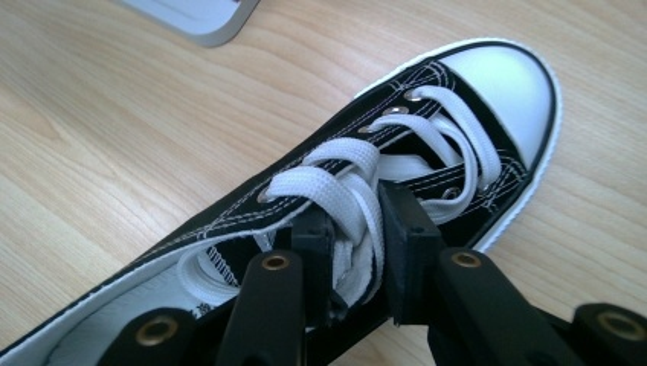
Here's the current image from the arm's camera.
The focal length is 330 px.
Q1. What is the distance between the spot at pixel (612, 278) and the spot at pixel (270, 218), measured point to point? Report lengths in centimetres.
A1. 17

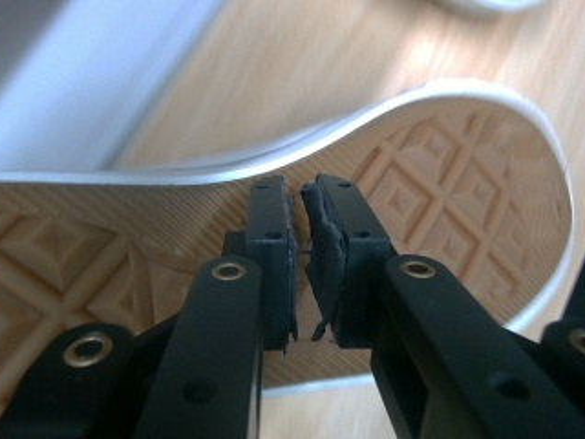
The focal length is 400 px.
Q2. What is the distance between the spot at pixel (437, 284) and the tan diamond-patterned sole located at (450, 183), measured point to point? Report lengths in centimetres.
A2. 10

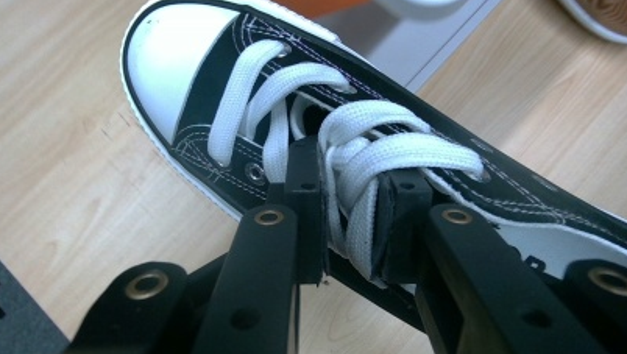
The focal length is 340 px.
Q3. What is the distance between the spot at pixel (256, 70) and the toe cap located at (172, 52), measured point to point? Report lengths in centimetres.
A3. 5

